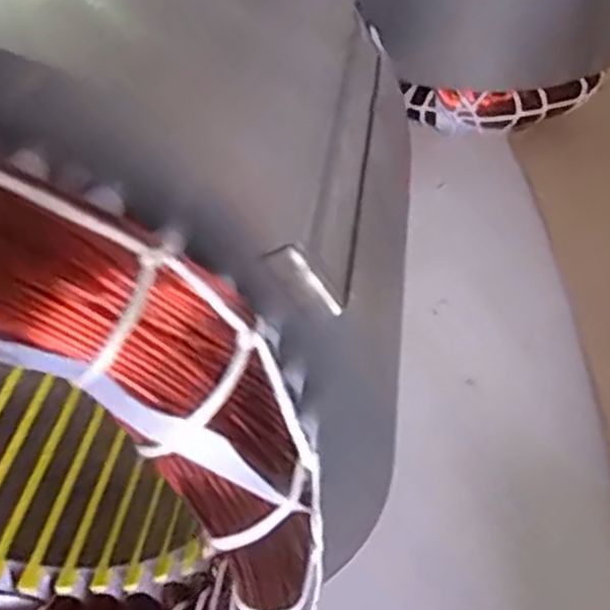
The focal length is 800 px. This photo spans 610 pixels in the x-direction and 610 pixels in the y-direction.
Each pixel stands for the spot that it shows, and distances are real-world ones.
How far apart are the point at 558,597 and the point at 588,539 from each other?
22mm

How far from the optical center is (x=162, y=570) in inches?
6.94

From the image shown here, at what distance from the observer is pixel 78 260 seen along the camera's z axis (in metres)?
0.101

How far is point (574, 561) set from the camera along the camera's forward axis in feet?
0.732

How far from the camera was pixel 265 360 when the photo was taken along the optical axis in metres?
0.111

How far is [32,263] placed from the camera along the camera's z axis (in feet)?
0.322

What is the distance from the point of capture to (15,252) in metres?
0.098

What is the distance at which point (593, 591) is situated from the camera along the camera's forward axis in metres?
0.218

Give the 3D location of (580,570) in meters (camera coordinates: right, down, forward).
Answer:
(0.076, 0.074, 0.221)

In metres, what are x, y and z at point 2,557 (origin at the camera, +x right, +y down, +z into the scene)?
(-0.073, 0.061, 0.189)

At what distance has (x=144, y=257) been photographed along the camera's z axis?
4.08 inches

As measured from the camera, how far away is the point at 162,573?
0.176m

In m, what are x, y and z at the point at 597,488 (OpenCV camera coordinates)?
(0.087, 0.055, 0.241)
